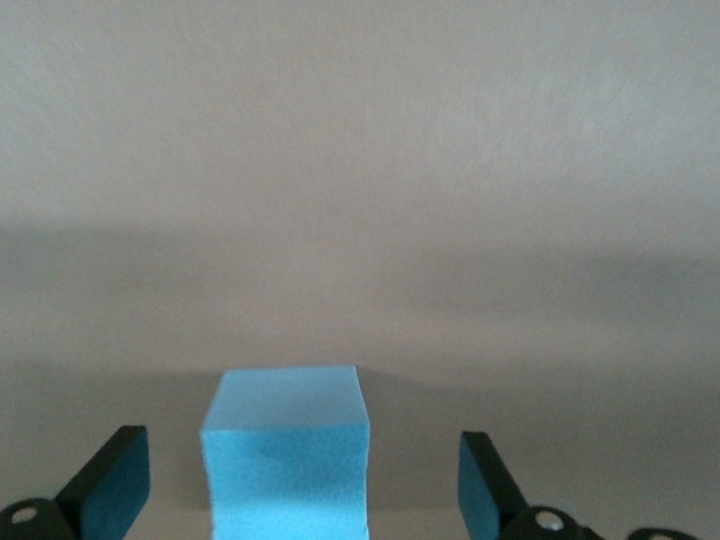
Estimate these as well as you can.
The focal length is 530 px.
Measure the blue block near (287,473) to the surface at (401,435), straight line. Round it. Use a full sentence.

The distance from the blue block near (287,473) to the surface at (401,435) is 8cm.

For this image, determine the depth of the blue block near (287,473). Round it. Use a full sentence.

The blue block near (287,473) has a depth from the camera of 18cm.

Looking at this photo, what's the depth of the surface at (401,435)? Round it. Use a full sentence.

The camera depth at the surface at (401,435) is 24cm.

Please determine how far apart the surface at (430,306) and the surface at (574,113) are. Round it. Use a full sentence.

The direct distance between the surface at (430,306) and the surface at (574,113) works out to 10cm.

Depth estimate for the surface at (430,306), please. Round it. Use a full sentence.

The distance from the camera to the surface at (430,306) is 23cm.

Is the surface at (228,447) more in the foreground than the surface at (574,113)? Yes or no?

yes

Can you tell how far the surface at (101,231) is from the camera? Round it. Use a full sentence.

The camera sees the surface at (101,231) at a depth of 22cm.

Please tell me the depth of the surface at (476,105) as seen from the camera. Round it. Use a full sentence.

From the look of it, the surface at (476,105) is 22cm from the camera.

